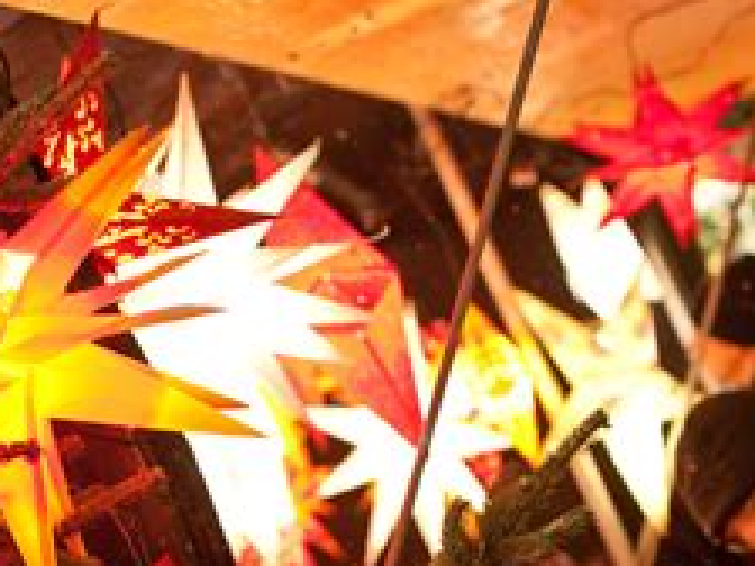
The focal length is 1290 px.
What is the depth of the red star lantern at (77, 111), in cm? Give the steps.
Edges: (97, 19), (50, 179)
Physical span ≈ 35.6 cm
Span in pixels = √((97 − 50)² + (179 − 19)²) = 167 px
Depth = focal length × physical span ÷ span in pixels = 1290 × 35.6 ÷ 167 = 275.0 cm
